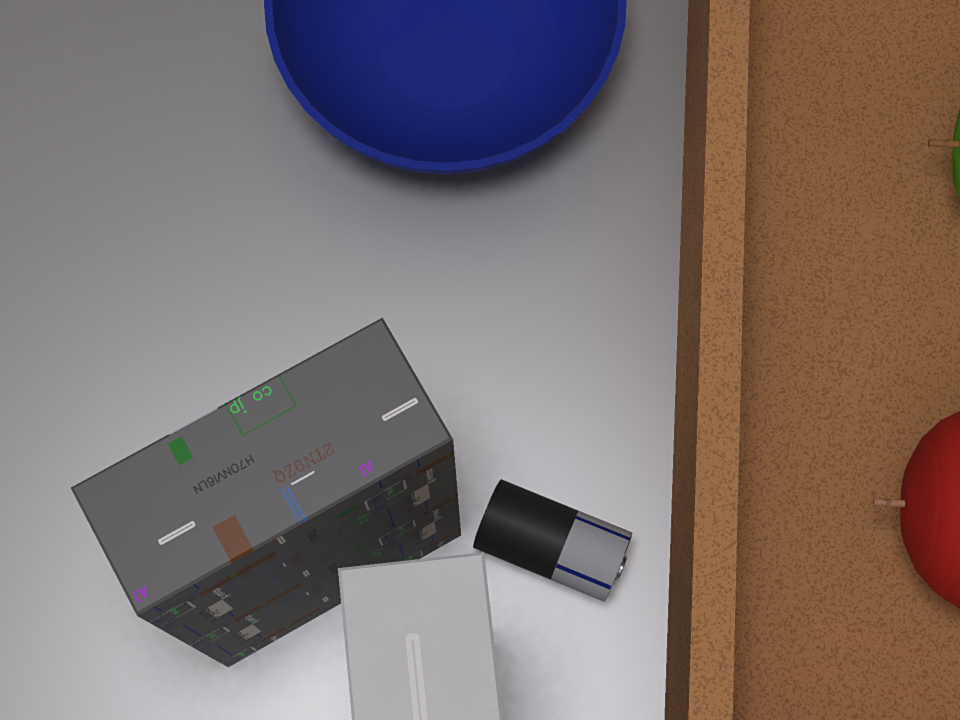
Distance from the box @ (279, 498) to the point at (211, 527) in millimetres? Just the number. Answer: 19
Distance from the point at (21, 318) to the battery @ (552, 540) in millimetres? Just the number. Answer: 214
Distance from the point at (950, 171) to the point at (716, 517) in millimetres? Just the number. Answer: 189
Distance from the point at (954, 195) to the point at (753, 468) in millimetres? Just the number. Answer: 130
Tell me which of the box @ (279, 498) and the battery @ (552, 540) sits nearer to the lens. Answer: box
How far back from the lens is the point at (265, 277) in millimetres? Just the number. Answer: 648
